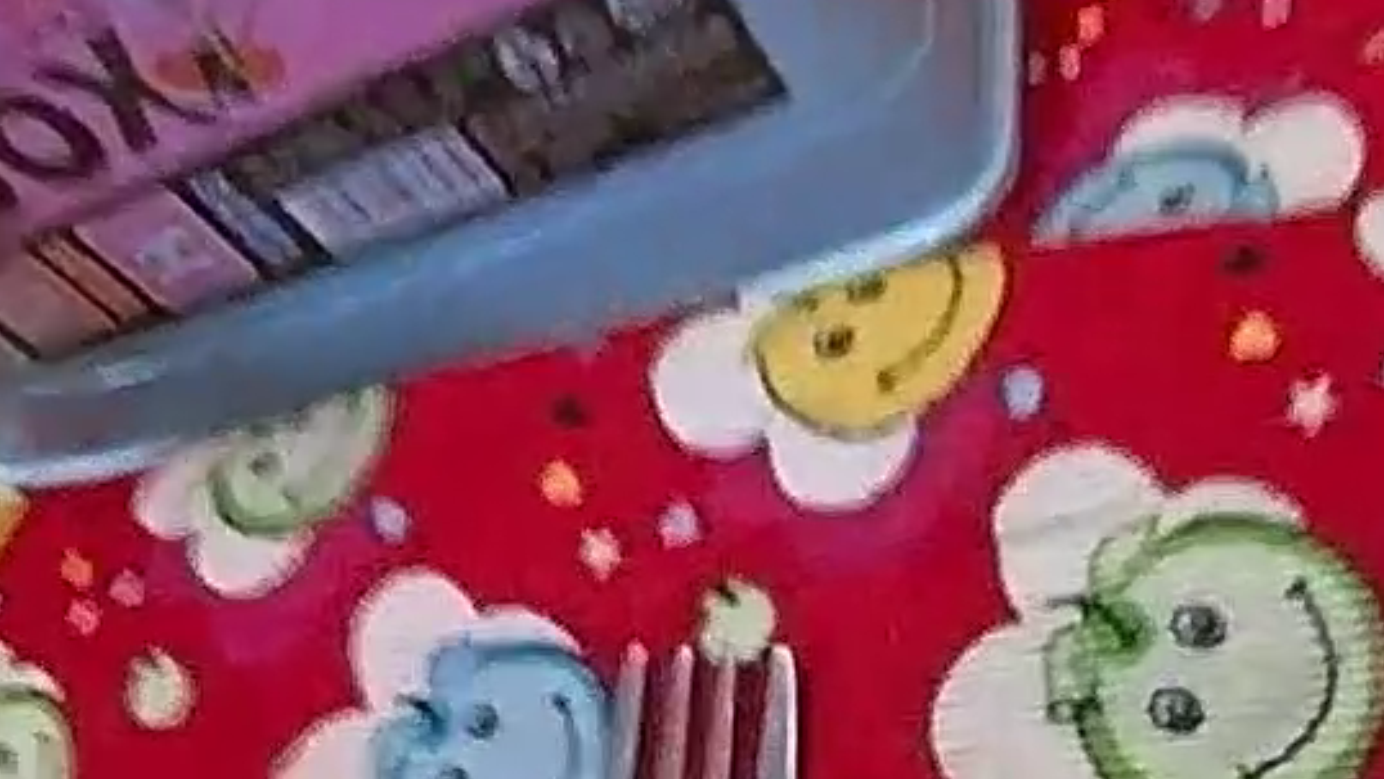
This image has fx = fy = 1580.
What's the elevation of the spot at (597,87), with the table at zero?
Its height is 24 millimetres.
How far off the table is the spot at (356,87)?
It's 37 millimetres up.
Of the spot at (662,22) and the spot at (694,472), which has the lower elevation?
It's the spot at (694,472).
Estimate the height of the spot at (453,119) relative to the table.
It's 28 millimetres up.
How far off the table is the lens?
It's 115 millimetres up.
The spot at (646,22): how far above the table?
Its height is 30 millimetres.
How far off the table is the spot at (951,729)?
It's 0 millimetres up.
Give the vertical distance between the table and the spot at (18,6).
It's 68 millimetres up.
